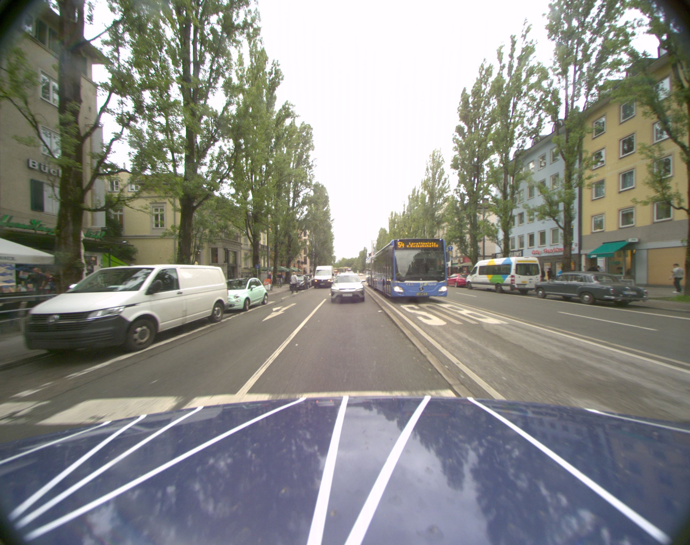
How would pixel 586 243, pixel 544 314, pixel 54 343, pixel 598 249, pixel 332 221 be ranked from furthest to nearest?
pixel 332 221, pixel 586 243, pixel 598 249, pixel 544 314, pixel 54 343

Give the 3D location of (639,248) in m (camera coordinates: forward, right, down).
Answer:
(18.45, 22.33, -2.02)

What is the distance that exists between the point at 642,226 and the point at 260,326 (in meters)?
27.8

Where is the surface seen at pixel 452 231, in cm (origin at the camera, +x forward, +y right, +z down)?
(3454, 1516, -620)

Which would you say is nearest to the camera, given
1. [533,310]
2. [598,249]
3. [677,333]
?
[677,333]

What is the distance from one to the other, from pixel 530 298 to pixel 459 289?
7185 millimetres

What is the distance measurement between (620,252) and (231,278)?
40.0m

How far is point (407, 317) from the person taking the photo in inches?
322

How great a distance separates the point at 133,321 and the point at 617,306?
59.4ft

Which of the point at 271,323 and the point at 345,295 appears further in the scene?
the point at 345,295

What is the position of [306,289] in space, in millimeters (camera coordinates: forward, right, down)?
(25509, -4155, 1531)

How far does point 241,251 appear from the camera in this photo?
106 feet

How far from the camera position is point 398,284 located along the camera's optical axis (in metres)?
11.0

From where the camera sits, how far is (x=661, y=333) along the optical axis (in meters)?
6.46

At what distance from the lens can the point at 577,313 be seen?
9.53 m

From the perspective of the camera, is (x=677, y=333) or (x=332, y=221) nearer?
(x=677, y=333)

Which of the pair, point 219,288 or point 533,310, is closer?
point 219,288

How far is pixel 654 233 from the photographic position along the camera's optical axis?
17.6 meters

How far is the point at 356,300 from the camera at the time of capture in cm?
1453

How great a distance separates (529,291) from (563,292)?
14.0 ft

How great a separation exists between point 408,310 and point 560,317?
5.18 metres

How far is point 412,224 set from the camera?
57.7 meters

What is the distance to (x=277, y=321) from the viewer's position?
29.2 feet
